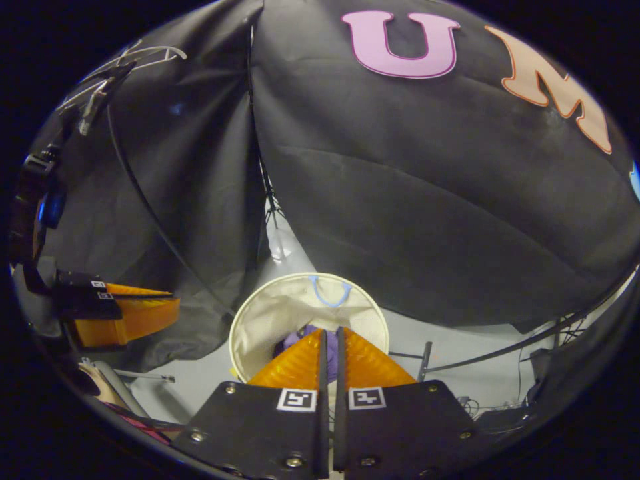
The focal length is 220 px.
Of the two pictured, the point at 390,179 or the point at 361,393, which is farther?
the point at 390,179

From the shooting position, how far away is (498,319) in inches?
19.04

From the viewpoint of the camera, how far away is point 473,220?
39.7cm

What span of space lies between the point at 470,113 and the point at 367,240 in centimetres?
47.5

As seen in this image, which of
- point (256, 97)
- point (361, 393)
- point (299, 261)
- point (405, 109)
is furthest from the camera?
point (299, 261)

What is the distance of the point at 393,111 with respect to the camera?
1.205 ft

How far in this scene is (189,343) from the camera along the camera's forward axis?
64.1 centimetres

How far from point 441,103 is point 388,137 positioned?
16.0cm

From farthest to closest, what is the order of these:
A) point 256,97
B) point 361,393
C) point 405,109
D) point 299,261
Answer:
point 299,261 > point 256,97 > point 405,109 > point 361,393

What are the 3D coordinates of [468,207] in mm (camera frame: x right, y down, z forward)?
(333, -88, 390)

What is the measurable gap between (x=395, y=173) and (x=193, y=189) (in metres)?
0.507

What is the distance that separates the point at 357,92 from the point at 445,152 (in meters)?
0.254

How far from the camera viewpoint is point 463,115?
0.289m

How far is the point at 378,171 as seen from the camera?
464 millimetres

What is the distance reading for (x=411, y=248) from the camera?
536 millimetres

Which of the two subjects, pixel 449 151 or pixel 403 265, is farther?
pixel 403 265

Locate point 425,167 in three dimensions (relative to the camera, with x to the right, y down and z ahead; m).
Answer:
(0.231, -0.186, 0.404)

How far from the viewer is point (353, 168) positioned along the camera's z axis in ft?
1.605

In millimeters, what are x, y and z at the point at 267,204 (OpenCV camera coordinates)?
(-183, -141, 717)

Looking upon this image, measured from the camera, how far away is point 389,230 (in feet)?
1.779

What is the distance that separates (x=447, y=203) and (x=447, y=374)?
71.0 cm

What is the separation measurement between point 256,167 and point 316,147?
0.217 meters

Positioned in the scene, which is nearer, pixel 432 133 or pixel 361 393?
pixel 361 393
